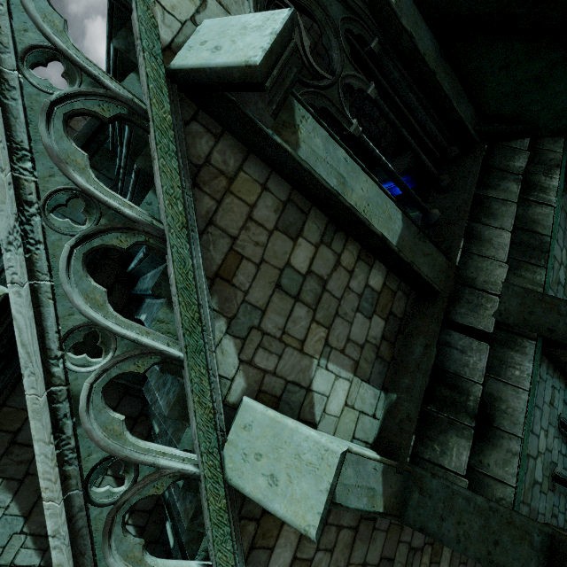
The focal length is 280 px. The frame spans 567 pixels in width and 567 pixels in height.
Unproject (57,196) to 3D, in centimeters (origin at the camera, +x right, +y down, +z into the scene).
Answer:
(-178, -69, 223)

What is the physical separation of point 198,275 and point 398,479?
3619 mm

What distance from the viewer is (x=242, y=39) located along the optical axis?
2.41 metres

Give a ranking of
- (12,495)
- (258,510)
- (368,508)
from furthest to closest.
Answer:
1. (12,495)
2. (368,508)
3. (258,510)

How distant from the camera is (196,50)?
2.56m

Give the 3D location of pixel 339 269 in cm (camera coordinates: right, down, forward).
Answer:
(77, -19, 388)

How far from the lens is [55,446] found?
2045 mm

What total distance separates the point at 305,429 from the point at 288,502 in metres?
0.61

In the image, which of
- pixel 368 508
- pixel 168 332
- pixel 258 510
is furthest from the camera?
pixel 368 508

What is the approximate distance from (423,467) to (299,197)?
3939 mm

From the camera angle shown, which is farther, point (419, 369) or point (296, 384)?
point (419, 369)

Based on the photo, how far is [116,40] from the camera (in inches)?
102

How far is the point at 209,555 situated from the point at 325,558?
1.63 m

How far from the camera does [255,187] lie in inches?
127

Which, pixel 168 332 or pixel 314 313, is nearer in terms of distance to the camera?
pixel 168 332

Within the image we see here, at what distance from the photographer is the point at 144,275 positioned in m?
4.25

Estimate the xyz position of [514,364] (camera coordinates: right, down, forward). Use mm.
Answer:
(3383, 1188, 4156)

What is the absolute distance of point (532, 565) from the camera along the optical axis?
11.1 feet

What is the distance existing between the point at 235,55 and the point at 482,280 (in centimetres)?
467

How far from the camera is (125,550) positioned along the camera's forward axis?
2.35m

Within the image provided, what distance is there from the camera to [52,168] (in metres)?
2.21

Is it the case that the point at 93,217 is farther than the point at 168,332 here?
No

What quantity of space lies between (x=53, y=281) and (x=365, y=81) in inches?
188
